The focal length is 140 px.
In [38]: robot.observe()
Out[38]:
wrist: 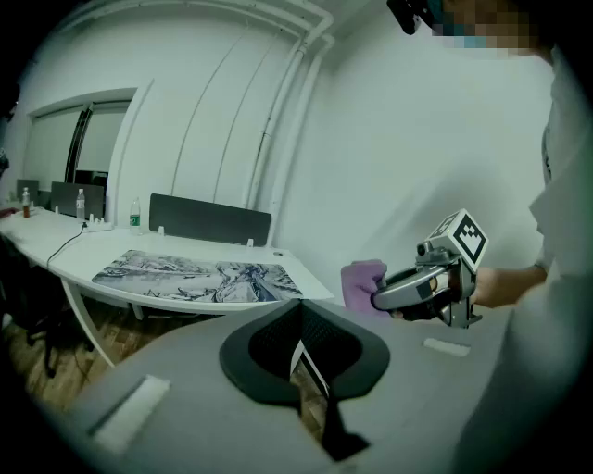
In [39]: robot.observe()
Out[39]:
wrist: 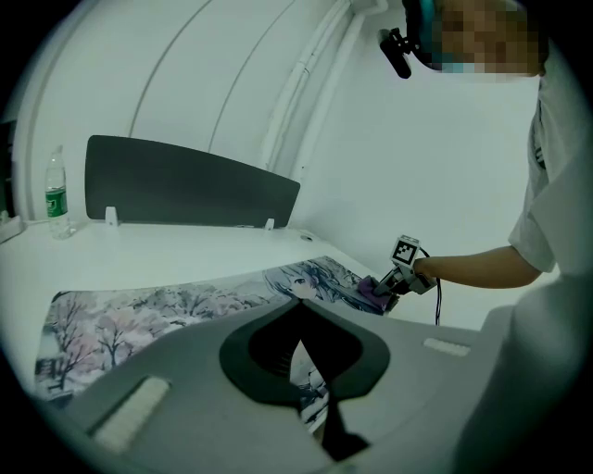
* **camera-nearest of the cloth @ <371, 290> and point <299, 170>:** the cloth @ <371, 290>
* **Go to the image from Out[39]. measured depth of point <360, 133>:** 632 mm
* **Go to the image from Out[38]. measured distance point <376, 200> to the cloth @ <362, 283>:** 523 mm
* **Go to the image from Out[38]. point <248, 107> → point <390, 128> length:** 958 mm
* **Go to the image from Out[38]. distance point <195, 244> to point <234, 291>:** 497 mm
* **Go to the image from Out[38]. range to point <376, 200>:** 562 mm
